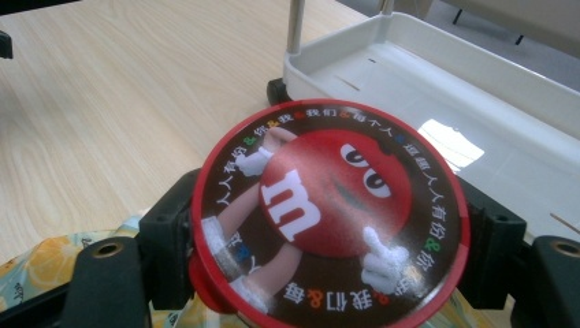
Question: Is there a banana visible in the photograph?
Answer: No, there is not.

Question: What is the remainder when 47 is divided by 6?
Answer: The remainder is 5.

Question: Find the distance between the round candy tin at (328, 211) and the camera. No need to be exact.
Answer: 7 cm

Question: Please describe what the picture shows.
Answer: The picture shows a round red and brown tin decorated with a red M&M's character and Chinese lettering, positioned between black gripper fingers, with a patterned yellow item beneath it and a white tray on a cart behind it.

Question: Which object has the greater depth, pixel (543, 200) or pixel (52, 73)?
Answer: pixel (52, 73)

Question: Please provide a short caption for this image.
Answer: Round M&M's tin between gripper jaws

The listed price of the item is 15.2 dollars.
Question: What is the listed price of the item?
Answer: 15.2 dollars

